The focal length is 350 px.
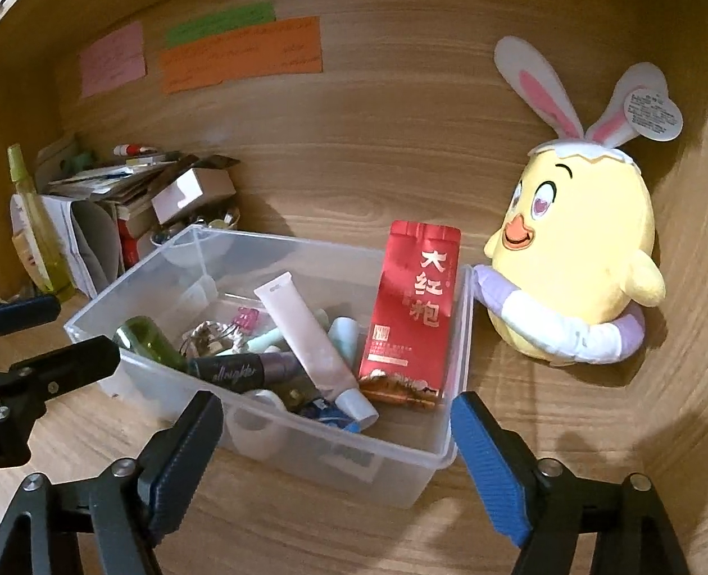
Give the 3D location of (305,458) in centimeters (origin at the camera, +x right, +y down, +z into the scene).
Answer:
(-2.4, 8.8, 16.2)

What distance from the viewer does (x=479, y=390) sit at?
0.796ft

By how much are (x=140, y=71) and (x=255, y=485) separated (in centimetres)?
48.3

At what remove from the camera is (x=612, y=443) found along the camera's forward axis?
0.188 meters

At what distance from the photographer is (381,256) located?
0.865ft

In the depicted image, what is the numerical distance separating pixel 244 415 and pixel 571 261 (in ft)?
0.698

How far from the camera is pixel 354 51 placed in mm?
283

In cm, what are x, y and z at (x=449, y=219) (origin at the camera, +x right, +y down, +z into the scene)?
(10.3, -7.3, 35.7)

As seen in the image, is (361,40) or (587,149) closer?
(587,149)

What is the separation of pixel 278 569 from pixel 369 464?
0.275 ft

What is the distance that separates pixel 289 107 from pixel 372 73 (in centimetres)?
9.5

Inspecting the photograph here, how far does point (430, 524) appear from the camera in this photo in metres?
0.160

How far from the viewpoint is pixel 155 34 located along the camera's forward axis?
293 mm

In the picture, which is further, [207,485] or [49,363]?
[207,485]

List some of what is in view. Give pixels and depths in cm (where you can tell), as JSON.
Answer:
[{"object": "clear plastic bin", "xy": [414, 474]}, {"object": "red tea pouch", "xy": [414, 317], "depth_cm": 23.6}, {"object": "green bottle", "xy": [37, 227]}, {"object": "yellow chick plush", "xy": [577, 272], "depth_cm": 19.1}, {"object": "white tube", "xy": [307, 340], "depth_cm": 24.4}]

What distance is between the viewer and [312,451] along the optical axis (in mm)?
154

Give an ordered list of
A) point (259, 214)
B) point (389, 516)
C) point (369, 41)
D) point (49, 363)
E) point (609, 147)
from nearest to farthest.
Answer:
point (49, 363) → point (389, 516) → point (609, 147) → point (369, 41) → point (259, 214)

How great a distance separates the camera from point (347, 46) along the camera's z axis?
0.924 ft
